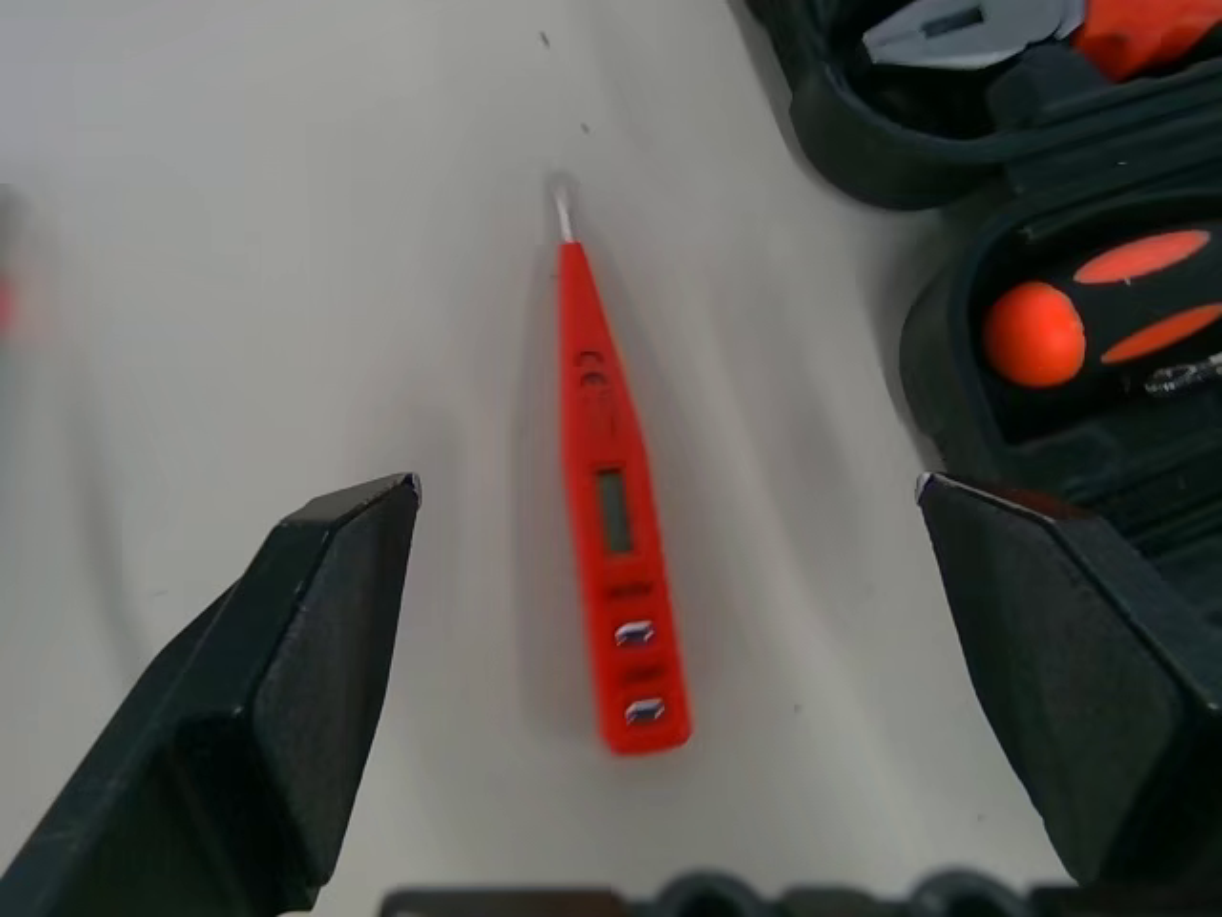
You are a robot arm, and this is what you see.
> Jaw opening for the slim orange tester screwdriver, in m?
0.016 m
> Give me the depth of the slim orange tester screwdriver. [m]
0.146 m
> how long is the slim orange tester screwdriver
[m]
0.118 m
